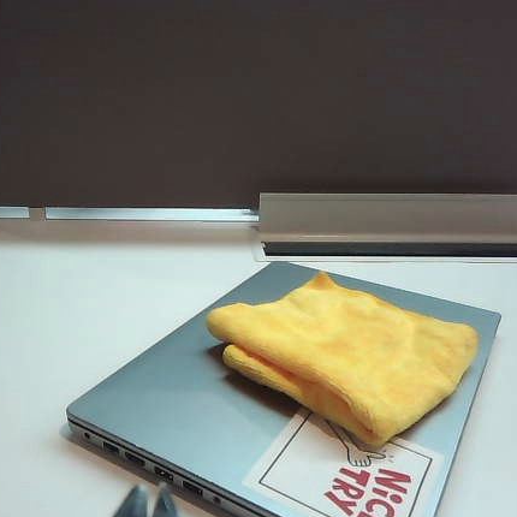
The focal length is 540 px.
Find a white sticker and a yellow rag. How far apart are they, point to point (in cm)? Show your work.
White sticker: at (352, 486), depth ~ 30.6 cm
Yellow rag: at (370, 363), depth ~ 38.2 cm
Offset in the image plane ~ 6.7 cm
Depth offset = 38.2 - 30.6 = 7.6 cm
Distance = sqrt(offset in the image plane**2 + depth offset**2) = sqrt(6.7**2 + 7.6**2) = 10.1 cm
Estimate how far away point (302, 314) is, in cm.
44.2
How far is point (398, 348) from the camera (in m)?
0.402
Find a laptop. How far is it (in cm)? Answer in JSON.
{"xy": [219, 435], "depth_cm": 34.3}
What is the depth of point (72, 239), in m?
0.737
